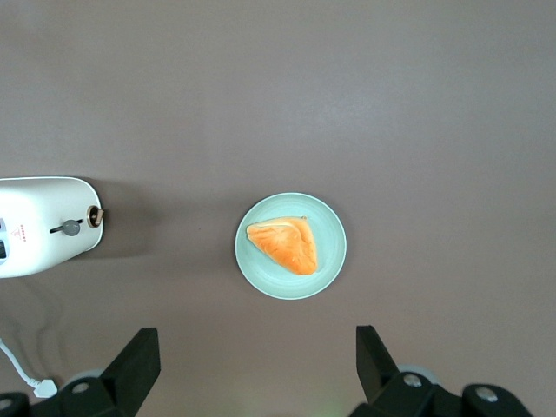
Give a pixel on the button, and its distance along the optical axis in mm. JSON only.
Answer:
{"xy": [70, 228], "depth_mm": 486}

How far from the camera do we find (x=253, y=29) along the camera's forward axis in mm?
559

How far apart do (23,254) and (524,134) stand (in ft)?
2.701

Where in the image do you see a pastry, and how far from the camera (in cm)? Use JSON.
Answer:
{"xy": [286, 244], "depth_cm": 57.4}

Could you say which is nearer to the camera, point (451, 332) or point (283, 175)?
point (283, 175)

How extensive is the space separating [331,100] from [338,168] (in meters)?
0.118

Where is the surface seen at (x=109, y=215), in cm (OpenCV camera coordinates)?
(-31.6, 1.2, 61.0)

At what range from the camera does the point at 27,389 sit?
0.664 meters

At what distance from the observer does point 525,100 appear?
58.1 cm

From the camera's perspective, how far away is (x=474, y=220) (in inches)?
24.29

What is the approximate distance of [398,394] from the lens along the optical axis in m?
0.088

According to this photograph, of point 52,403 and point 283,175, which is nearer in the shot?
point 52,403

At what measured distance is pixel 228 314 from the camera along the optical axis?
2.114 feet

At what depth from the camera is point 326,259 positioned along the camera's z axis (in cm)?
61.3

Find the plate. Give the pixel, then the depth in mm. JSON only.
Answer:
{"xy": [330, 226], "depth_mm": 605}

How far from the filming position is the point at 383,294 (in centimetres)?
64.0

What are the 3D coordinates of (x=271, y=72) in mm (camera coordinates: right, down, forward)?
(-17, -234, 570)

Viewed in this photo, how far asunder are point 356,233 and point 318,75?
0.288 m

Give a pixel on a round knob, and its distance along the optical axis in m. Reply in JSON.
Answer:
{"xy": [94, 216], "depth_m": 0.568}

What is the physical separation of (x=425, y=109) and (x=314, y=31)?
233 millimetres

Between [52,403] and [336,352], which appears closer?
[52,403]
